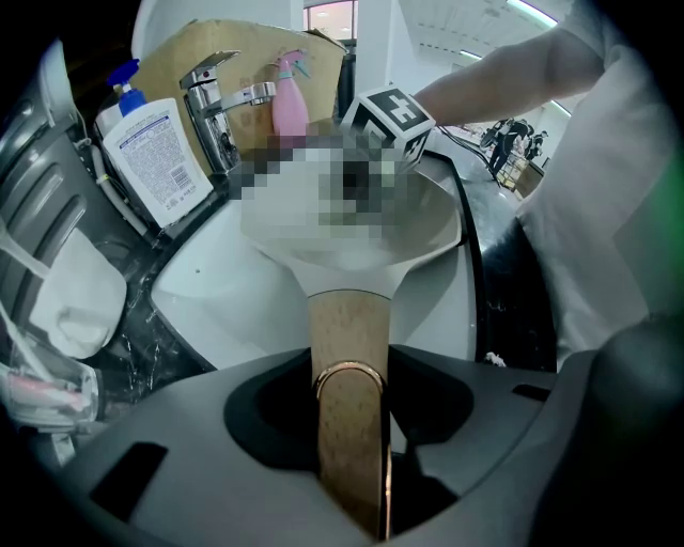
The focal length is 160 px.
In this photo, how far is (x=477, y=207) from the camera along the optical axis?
160 mm

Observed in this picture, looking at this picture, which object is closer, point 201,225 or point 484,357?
point 484,357

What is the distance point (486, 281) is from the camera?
0.344 ft

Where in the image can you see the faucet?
(218, 102)

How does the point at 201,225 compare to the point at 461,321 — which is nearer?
the point at 461,321

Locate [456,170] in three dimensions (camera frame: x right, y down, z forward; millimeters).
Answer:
(199, -177, 223)

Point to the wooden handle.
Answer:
(347, 332)

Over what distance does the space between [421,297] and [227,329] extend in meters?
0.192

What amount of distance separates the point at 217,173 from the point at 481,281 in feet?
1.266

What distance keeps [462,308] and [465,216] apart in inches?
4.58

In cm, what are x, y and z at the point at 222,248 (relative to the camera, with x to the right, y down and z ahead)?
(-16.0, -3.0, 18.4)

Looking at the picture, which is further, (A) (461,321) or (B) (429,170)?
(B) (429,170)

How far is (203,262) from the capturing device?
17.6cm

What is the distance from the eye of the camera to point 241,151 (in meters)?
0.264

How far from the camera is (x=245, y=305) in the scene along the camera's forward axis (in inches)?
6.02

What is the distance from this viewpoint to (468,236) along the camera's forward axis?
153 millimetres

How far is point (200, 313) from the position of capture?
0.143 metres

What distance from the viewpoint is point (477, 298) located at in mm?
109

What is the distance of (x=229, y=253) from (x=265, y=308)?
3.85 inches
